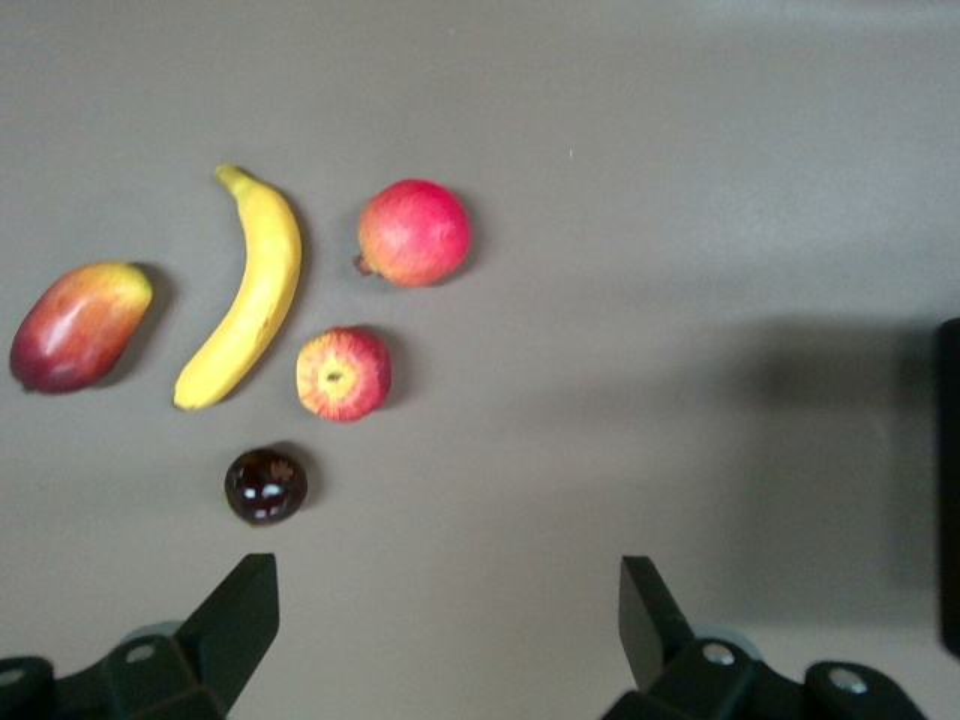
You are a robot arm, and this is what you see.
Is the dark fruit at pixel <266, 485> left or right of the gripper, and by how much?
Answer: Left 15.3 centimeters
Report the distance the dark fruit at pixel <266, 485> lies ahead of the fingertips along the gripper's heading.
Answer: About 26.5 centimeters
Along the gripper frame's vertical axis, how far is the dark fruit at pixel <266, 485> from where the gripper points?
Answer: Down 5.0 centimeters
